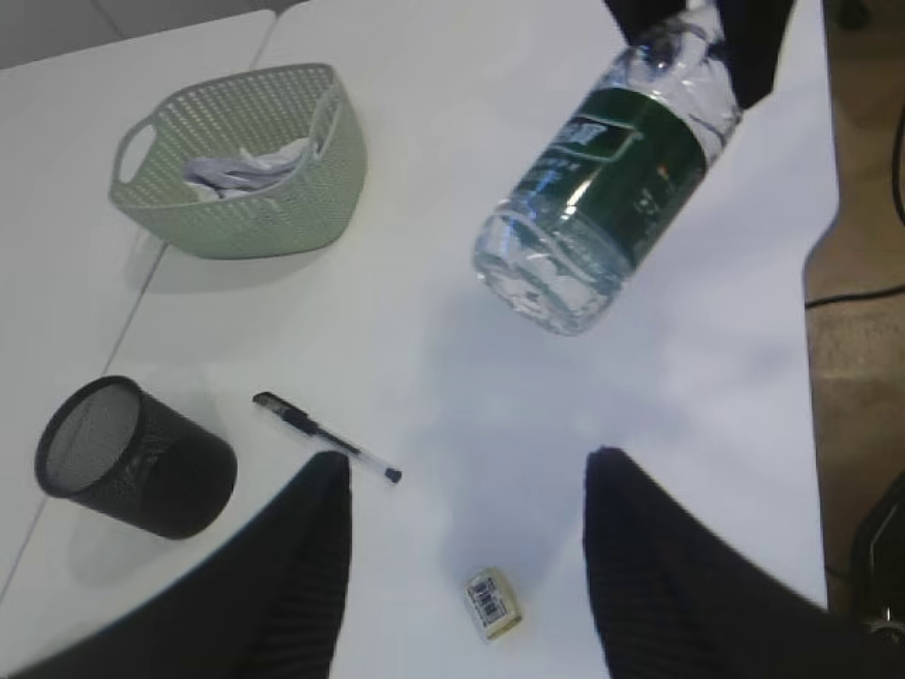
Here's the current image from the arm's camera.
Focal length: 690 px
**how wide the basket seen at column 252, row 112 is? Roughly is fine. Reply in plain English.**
I'd say 9 inches.

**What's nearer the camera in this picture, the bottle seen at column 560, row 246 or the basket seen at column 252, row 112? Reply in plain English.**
Pretty sure it's the bottle.

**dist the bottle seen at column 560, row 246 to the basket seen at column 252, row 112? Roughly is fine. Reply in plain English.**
Around 21 inches, point to point.

